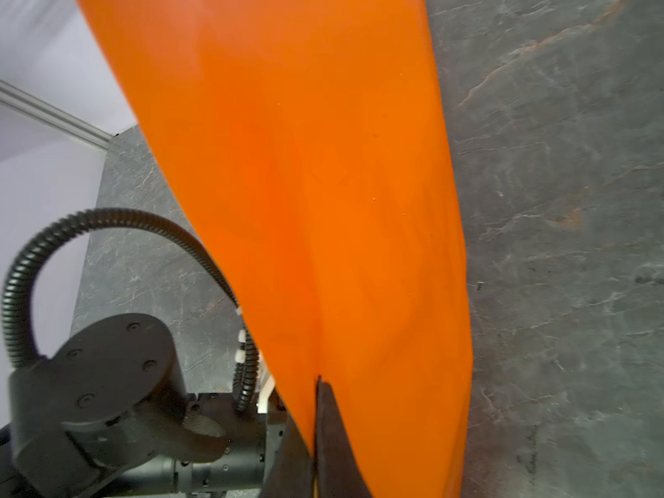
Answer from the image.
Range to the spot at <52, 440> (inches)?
~4.7 inches
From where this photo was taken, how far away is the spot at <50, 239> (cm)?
~12.0 centimeters
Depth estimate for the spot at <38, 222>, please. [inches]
~21.3 inches
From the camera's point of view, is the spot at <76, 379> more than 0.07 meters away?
yes
